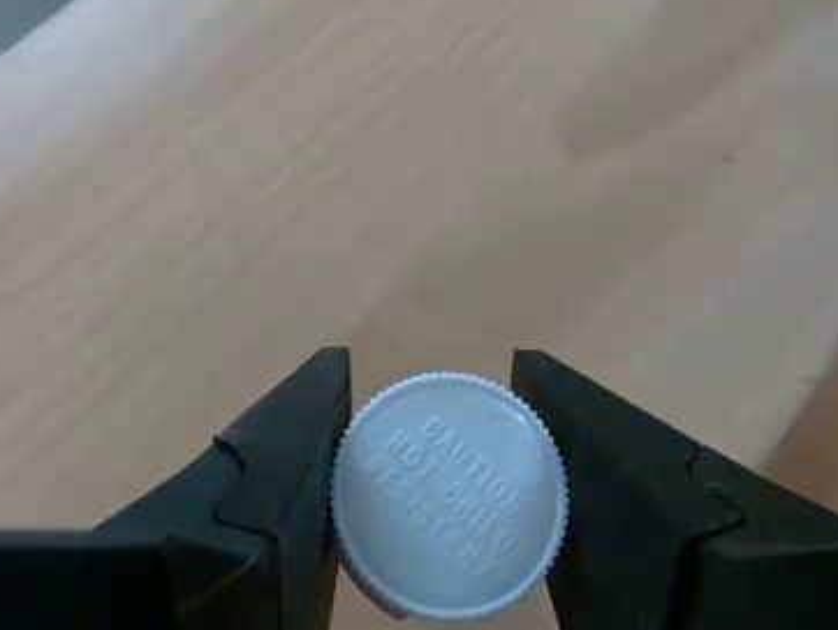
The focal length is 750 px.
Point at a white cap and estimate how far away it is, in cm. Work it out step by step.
Position in the image: (447, 496)
Opposite edges: (450, 374), (450, 619)
Apparent size = 619 - 374 = 245 px
Physical size ≈ 2.5 cm
Depth = focal length · physical size / apparent size = 750 · 2.5 / 245 = 7.7 cm
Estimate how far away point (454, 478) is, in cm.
8.1
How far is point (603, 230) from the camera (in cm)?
16.2
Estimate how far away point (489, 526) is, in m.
0.080
